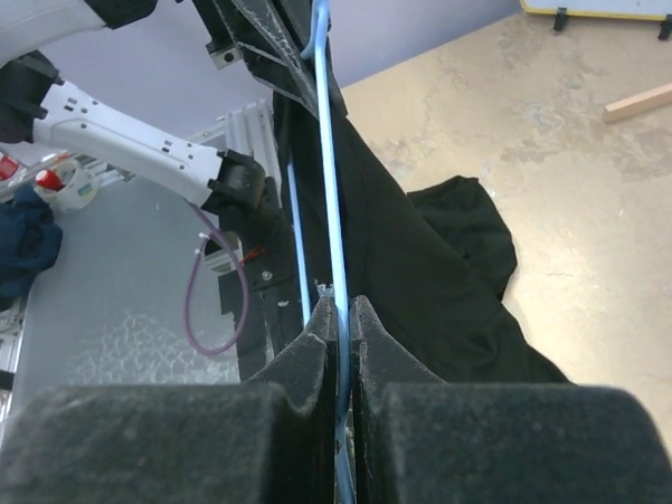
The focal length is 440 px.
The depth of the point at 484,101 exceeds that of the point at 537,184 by 0.097 m.
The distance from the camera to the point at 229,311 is 0.637 m.
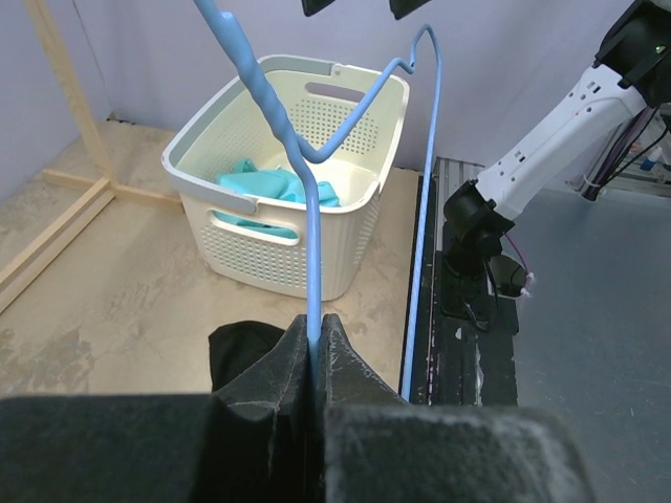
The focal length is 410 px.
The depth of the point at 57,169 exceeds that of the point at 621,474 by 0.296 m.
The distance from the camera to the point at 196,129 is 0.548 m.
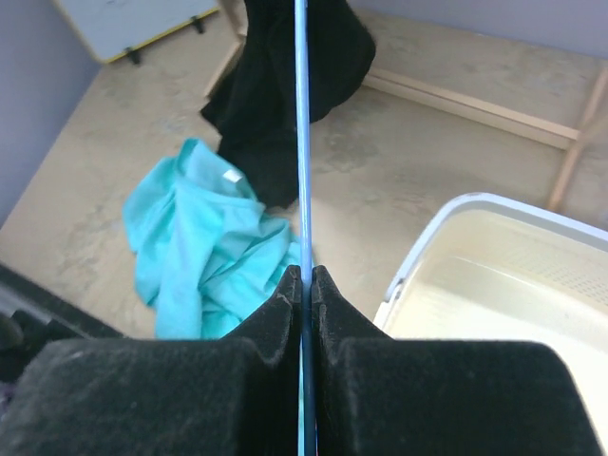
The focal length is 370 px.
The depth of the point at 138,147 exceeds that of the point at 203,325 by 0.145 m.
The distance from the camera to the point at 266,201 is 0.602 m.
